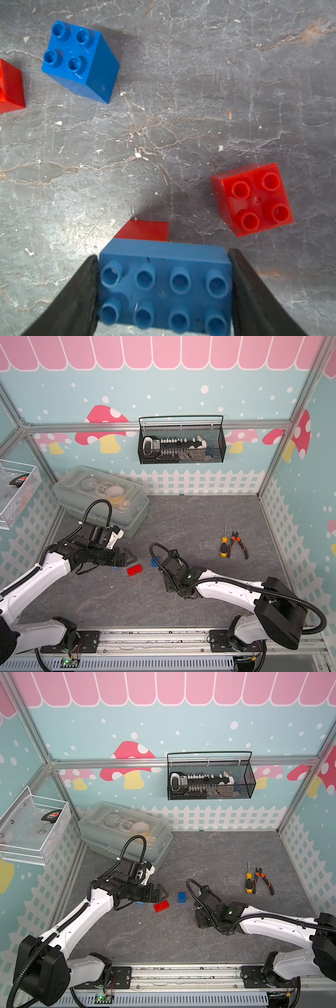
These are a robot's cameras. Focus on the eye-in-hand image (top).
The long blue brick at (165, 288) closer than the point at (125, 169)? Answer yes or no.
Yes.
How far back from the lens is the point at (205, 146)?
5.8 inches.
Is the point at (76, 299) out past 1 inch from the camera? Answer yes or no.
Yes.
From this vantage point, how far off is the point at (264, 64)?
5.7 inches.
If I drew a straight line from the long blue brick at (165, 288) to the point at (125, 169), how long would it be?
3.4 inches.
Please verify whether the lens is less than 3 inches from the point at (322, 190). Answer yes or no.
No.
Measure how far the point at (270, 18) and the point at (264, 64) are from each other.
1.3 inches.
Compute the depth of the point at (270, 18) in camera coordinates.
5.7 inches.
